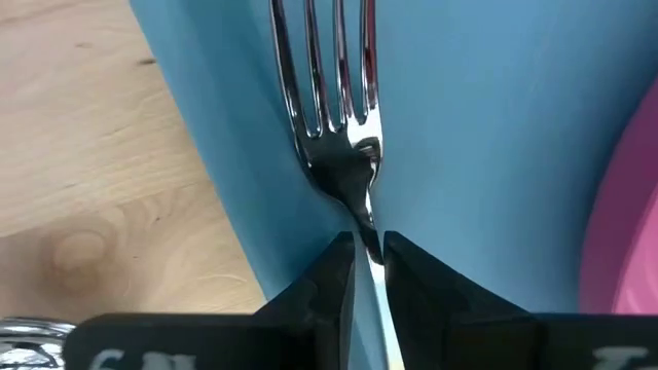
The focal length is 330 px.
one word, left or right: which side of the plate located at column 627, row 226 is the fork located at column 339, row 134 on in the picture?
left
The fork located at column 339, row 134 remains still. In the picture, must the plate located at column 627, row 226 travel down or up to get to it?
up
